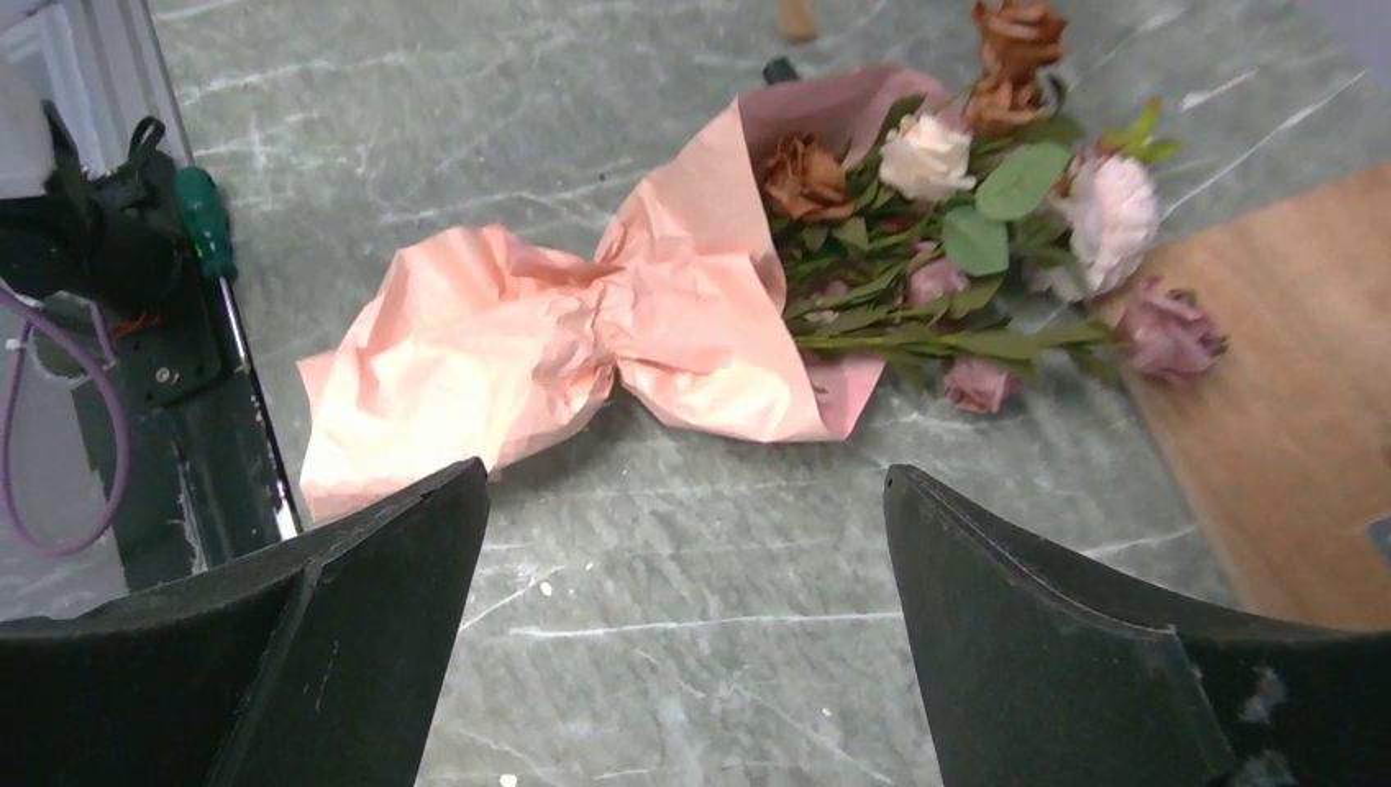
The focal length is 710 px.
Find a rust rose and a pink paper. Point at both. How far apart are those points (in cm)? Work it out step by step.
Rust rose: at (804, 184), depth: about 36.5 cm
Pink paper: at (499, 332), depth: about 39.6 cm
Gap in the image plane: about 18.1 cm
Depth gap = 39.6 - 36.5 = 3.1 cm
Straight-line distance = sqrt(gap in the image plane^2 + depth gap^2) = sqrt(18.1^2 + 3.1^2) = 18.4 cm
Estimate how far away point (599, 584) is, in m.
0.41
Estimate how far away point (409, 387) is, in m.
0.40
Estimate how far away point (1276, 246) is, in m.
0.39
